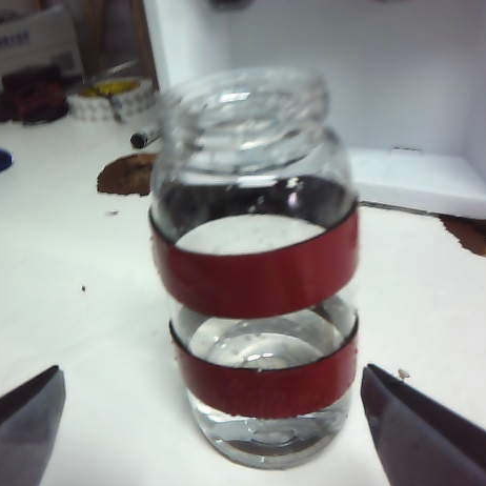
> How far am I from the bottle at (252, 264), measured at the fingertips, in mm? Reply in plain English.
It measures 50 mm.
